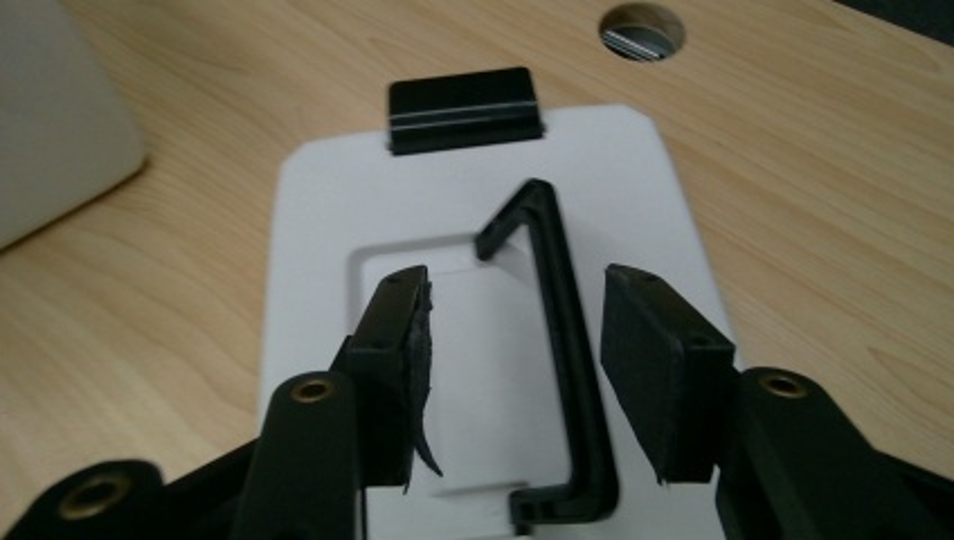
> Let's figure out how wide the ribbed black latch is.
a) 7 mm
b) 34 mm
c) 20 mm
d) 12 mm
b) 34 mm
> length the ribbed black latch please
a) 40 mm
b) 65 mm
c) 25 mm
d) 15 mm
b) 65 mm
